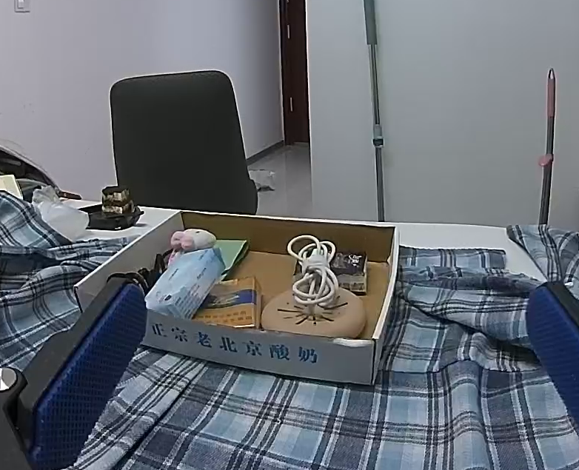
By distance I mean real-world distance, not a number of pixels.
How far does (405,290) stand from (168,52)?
105.97 inches

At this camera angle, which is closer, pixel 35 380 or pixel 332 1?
pixel 35 380

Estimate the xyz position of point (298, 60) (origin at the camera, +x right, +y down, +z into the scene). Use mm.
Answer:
(73, -1643, 4082)

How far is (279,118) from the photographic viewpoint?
170.01 inches

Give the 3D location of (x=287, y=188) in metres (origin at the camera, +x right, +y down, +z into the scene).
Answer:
(-0.014, -0.335, 3.273)

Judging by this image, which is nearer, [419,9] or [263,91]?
[419,9]

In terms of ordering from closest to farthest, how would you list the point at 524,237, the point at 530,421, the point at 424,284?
the point at 530,421 < the point at 424,284 < the point at 524,237

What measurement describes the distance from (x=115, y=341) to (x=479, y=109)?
4.654 feet

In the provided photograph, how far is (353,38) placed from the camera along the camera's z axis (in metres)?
1.368

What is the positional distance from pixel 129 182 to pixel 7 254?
0.929 m

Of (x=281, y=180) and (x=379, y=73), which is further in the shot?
(x=281, y=180)

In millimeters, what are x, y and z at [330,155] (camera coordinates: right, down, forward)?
(141, -275, 1550)

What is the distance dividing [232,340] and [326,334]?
6.6 centimetres

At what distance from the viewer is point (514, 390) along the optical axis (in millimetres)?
260

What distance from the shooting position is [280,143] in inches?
172.07

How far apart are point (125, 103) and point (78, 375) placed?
3.907 ft

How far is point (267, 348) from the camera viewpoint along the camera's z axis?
0.299 metres

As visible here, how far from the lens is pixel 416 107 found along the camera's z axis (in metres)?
1.376

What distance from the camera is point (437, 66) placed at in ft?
4.266

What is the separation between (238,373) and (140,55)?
251.6 centimetres

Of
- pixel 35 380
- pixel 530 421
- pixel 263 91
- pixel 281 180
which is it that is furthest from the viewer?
pixel 263 91

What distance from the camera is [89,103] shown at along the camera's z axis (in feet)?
6.973

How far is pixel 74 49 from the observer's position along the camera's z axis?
194.8cm
